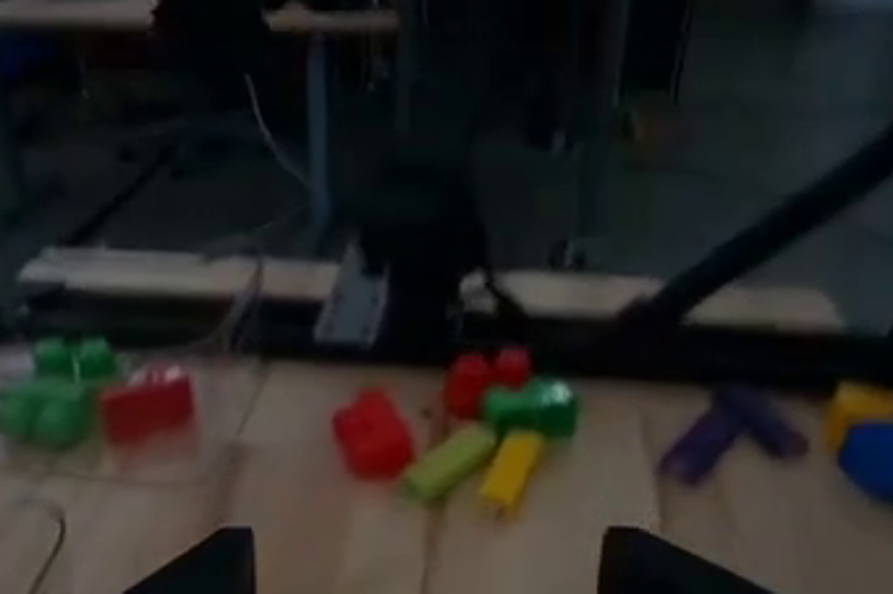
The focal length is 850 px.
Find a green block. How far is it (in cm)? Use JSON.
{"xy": [464, 454], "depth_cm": 55.5}
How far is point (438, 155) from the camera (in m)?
0.593
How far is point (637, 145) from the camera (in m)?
3.669
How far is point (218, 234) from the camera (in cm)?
302.3
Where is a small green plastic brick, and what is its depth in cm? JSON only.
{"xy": [98, 362], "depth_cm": 59.6}
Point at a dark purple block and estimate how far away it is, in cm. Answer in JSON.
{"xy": [737, 401], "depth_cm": 60.3}
